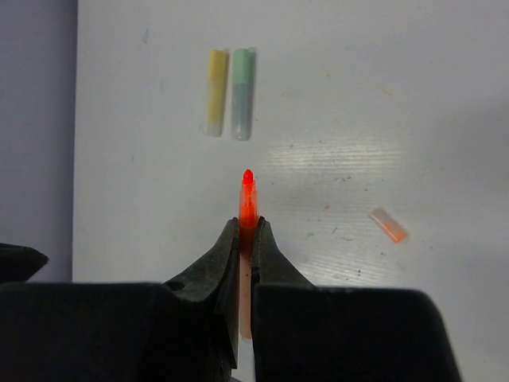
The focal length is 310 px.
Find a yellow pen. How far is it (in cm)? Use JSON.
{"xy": [218, 61], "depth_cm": 43.3}
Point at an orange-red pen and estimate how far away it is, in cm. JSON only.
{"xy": [248, 203], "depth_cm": 13.6}
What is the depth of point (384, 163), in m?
0.32
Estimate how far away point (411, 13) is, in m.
0.31
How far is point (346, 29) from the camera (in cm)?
34.5
